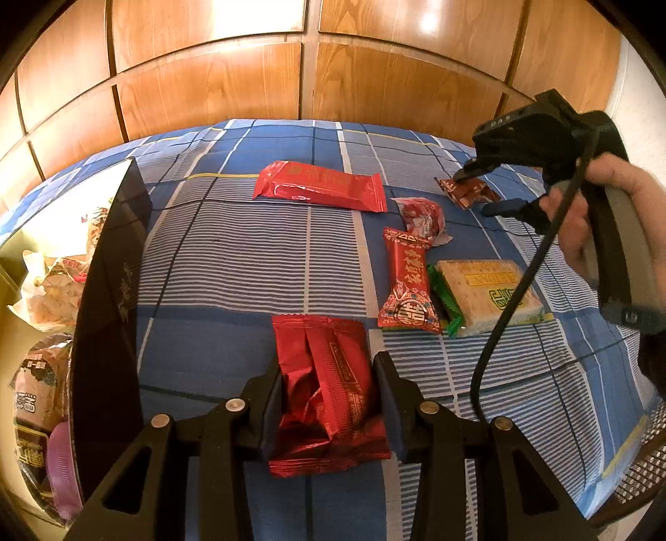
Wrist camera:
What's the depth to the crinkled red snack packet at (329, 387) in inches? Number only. 3.5
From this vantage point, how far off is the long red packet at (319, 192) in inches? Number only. 7.9
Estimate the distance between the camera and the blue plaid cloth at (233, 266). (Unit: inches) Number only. 6.2
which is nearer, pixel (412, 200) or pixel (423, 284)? pixel (423, 284)
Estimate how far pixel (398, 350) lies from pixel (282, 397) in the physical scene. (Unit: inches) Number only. 2.8
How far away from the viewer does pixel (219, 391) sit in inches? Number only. 4.3
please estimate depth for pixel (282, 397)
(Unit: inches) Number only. 3.6
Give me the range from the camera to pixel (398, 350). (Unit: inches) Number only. 5.3
